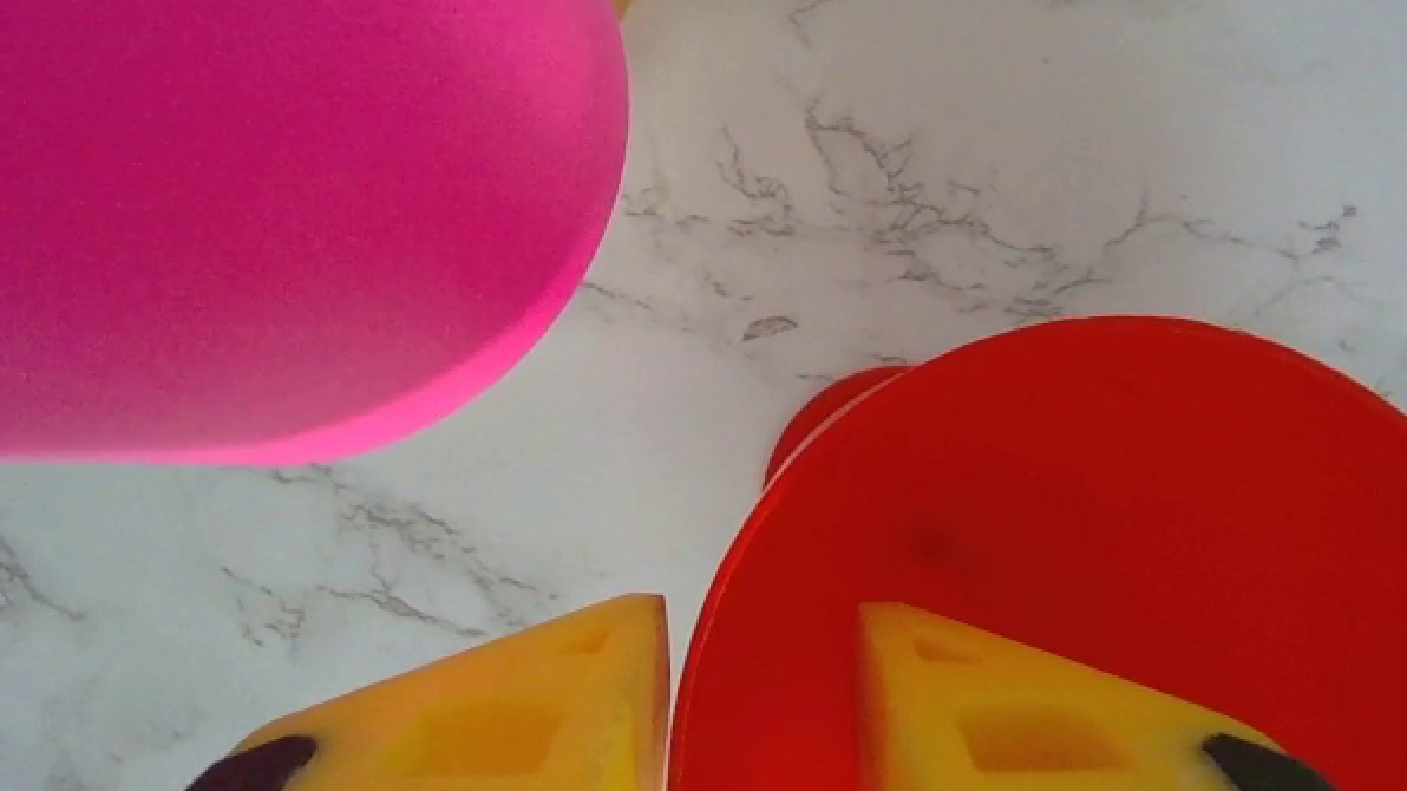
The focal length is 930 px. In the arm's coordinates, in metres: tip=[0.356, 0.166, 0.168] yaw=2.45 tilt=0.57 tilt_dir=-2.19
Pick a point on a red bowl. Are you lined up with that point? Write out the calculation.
Red bowl: pixel (1172, 504)
Spot straight below the gripper: (762, 636)
Error right in the picture ≈ 0.044 m
Error up in the picture ≈ 0.013 m
Picture right, in the arm's axes = (cos(yaw), sin(yaw)) = (cos(2.45), sin(2.45)) = (-0.770, 0.638)
Picture up, in the arm's axes = (-sin(yaw), cos(yaw)) = (-0.638, -0.770)
Move = error right × picture right + error up × picture up = 0.044 × (-0.770, 0.638) + 0.013 × (-0.638, -0.770) = (-0.042, 0.018) m
New position = tip + move = (0.356, 0.166) + (-0.042, 0.018) = (0.314, 0.184) m
Length of the move = √((-0.042)² + 0.018²) = 0.046 m
Lined up (within 0.02 m)? 0.046 ≥ 0.02, so no
